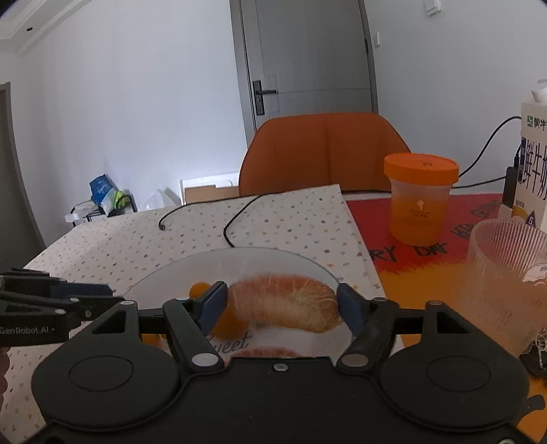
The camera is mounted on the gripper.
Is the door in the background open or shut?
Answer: Shut
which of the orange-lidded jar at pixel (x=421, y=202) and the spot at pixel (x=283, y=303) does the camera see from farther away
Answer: The orange-lidded jar.
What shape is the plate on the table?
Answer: Round
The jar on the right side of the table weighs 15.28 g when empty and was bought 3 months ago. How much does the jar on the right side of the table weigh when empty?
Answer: The jar weighs 15.28 g when empty.
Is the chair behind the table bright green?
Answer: No, the chair is reddish brown.
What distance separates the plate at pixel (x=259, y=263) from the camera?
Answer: 25.1cm.
